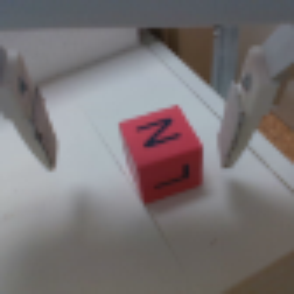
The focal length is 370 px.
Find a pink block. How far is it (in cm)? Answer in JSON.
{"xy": [166, 152], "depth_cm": 17.8}
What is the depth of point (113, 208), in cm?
20.4
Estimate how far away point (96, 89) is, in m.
0.266
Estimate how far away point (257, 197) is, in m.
0.199
